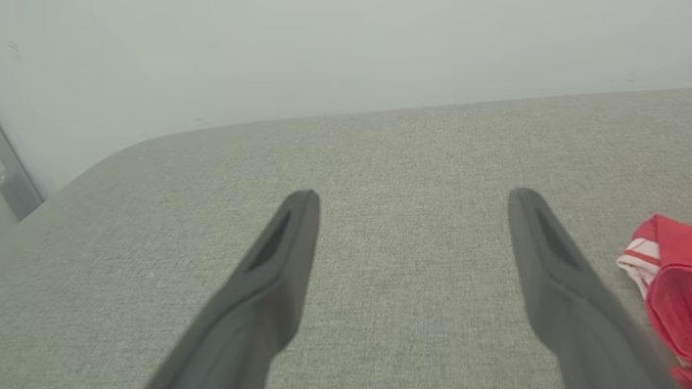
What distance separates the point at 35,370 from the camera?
0.958 ft

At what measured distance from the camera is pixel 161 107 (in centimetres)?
80.1

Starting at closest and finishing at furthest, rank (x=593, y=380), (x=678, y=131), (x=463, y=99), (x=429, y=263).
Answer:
1. (x=593, y=380)
2. (x=429, y=263)
3. (x=678, y=131)
4. (x=463, y=99)

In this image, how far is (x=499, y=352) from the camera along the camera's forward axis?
0.735 ft

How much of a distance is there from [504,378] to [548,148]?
0.694ft

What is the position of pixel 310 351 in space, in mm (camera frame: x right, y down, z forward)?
(-16, 79, 252)

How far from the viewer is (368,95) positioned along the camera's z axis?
707mm

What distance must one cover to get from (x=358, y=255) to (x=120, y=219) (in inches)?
8.49

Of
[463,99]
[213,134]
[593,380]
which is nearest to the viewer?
[593,380]

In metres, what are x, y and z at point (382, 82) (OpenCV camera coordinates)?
(0.054, -0.164, 0.691)

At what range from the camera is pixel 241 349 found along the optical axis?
0.08 meters

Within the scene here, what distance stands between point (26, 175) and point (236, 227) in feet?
2.49

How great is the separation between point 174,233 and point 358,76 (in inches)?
15.90

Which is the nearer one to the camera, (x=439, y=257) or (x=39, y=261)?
(x=439, y=257)

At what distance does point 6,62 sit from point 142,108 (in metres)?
0.22

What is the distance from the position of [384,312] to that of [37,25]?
0.75 meters

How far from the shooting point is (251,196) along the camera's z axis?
394 millimetres

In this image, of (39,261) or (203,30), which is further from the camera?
(203,30)

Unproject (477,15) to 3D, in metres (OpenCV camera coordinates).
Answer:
(0.174, -0.241, 0.610)

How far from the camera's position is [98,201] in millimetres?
459

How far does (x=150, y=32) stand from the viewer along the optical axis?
28.78 inches

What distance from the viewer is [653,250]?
224 millimetres

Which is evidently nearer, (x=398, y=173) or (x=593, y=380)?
(x=593, y=380)
